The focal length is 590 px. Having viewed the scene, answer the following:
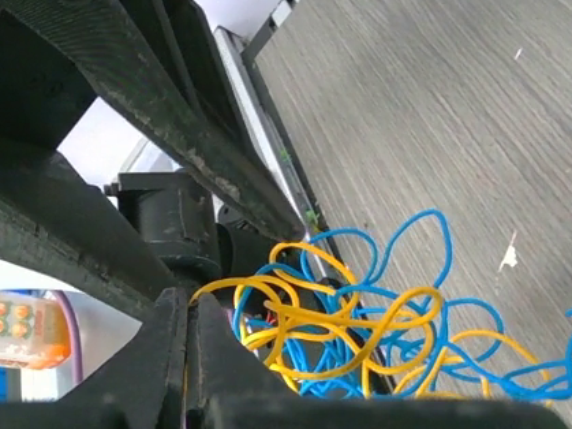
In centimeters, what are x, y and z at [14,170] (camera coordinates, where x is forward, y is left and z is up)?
(14.4, 7.0, 1.2)

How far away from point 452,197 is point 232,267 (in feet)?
0.492

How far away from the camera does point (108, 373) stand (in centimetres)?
8.6

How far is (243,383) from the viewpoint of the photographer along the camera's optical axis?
8.5cm

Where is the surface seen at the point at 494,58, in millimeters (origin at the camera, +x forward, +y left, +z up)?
(383, -125, 95)

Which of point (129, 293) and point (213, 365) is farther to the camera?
point (129, 293)

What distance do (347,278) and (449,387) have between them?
105mm

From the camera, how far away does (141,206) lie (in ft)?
1.234

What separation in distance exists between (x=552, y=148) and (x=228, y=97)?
0.783 feet

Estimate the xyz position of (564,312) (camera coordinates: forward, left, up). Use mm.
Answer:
(315, -137, -49)

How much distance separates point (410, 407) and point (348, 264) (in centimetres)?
39.7

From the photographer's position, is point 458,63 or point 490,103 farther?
point 458,63

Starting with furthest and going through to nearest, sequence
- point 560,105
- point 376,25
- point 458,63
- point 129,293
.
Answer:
point 376,25 → point 458,63 → point 560,105 → point 129,293

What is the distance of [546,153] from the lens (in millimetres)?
344

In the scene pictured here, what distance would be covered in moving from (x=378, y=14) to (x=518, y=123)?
6.27 inches

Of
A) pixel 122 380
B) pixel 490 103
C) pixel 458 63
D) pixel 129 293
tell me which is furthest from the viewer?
pixel 458 63

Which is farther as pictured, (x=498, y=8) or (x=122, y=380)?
(x=498, y=8)

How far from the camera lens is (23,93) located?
15.0 centimetres

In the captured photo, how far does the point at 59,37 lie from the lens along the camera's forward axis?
11.2 centimetres

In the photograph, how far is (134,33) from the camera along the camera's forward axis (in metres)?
0.118

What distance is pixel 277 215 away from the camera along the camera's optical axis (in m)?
0.142

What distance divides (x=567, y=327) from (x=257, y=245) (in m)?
0.206

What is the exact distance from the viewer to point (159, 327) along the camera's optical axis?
0.108m
